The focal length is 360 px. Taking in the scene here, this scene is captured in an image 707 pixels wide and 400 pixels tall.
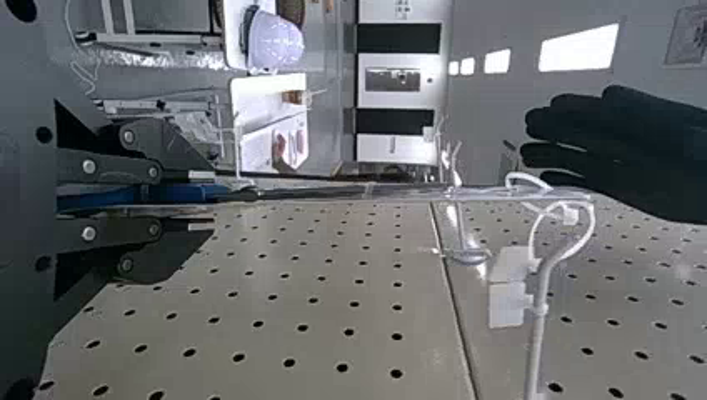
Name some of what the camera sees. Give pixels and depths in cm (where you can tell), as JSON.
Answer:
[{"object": "tie", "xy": [592, 220]}, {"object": "hook", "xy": [537, 337], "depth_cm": 13.6}]

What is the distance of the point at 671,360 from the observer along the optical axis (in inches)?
7.95

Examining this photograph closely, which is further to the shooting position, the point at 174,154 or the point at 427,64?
the point at 427,64

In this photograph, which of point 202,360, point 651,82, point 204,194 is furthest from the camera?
point 651,82

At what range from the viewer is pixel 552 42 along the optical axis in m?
2.654

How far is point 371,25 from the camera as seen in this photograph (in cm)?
466.5

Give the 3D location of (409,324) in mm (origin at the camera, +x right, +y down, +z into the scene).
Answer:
(32, 80, 229)

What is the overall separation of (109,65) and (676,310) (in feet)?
6.854

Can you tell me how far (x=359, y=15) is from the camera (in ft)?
15.308

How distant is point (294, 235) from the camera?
13.82 inches

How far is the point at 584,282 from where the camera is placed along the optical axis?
278 mm

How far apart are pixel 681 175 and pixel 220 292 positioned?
32.8cm

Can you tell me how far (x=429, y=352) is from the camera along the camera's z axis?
0.677 ft

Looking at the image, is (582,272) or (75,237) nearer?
(75,237)

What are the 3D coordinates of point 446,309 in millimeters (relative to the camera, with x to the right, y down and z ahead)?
(59, 75, 245)

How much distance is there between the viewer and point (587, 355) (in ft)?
0.672

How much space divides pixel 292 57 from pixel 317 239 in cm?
150.4

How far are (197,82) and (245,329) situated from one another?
2.416 metres
